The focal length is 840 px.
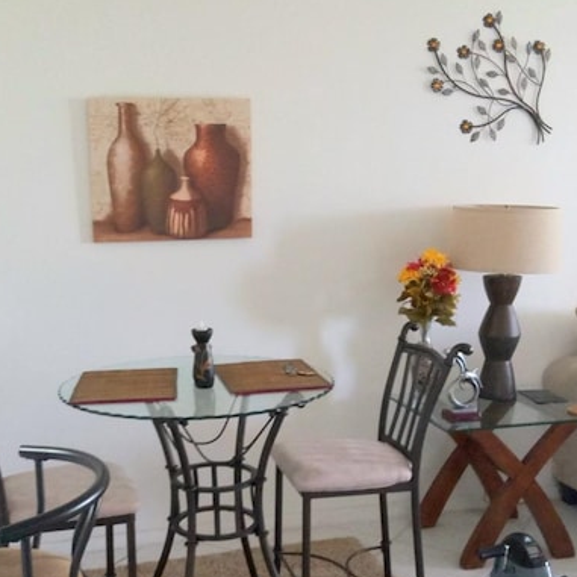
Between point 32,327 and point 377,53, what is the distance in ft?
5.76

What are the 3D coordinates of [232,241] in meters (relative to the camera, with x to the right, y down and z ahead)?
(-0.23, -0.19, 3.40)

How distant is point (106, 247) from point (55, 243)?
198 mm

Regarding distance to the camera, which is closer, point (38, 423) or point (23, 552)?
point (23, 552)

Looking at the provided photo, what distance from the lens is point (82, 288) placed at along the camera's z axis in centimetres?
325

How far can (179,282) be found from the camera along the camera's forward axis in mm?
3355

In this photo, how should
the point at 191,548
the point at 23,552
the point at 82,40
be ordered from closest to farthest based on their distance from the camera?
the point at 23,552 < the point at 191,548 < the point at 82,40

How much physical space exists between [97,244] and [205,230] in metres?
0.43

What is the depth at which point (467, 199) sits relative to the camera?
3697 mm

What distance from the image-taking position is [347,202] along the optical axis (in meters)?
3.53

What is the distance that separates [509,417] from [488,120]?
126 cm

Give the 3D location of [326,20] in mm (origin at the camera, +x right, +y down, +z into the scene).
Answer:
(143, -1048, 3417)

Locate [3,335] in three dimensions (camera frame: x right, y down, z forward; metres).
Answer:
(-1.10, 0.18, 3.17)

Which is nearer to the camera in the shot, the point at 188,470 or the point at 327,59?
the point at 188,470

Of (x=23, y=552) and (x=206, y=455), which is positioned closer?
(x=23, y=552)

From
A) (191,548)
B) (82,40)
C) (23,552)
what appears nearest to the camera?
(23,552)

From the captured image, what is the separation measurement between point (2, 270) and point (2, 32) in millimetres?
860

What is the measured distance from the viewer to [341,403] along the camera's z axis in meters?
3.62

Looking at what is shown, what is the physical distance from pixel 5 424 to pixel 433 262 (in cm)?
179

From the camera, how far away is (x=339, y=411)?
362cm

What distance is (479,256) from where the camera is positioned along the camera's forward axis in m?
3.28

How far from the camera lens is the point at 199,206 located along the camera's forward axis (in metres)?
3.31

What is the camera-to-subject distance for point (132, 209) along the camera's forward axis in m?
3.24
